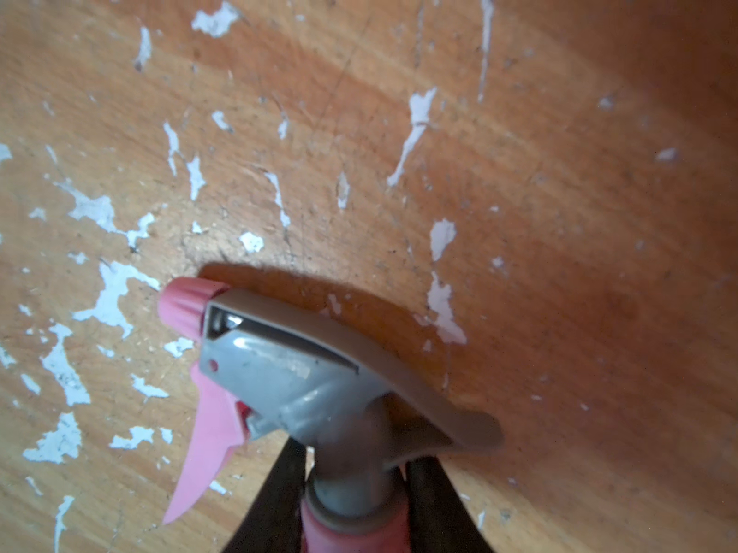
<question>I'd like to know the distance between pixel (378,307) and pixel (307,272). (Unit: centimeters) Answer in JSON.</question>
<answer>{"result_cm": 2.2}</answer>
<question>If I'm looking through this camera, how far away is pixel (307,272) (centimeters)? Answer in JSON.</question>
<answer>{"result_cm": 8.5}</answer>
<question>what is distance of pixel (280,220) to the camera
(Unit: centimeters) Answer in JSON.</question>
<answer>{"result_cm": 8.2}</answer>
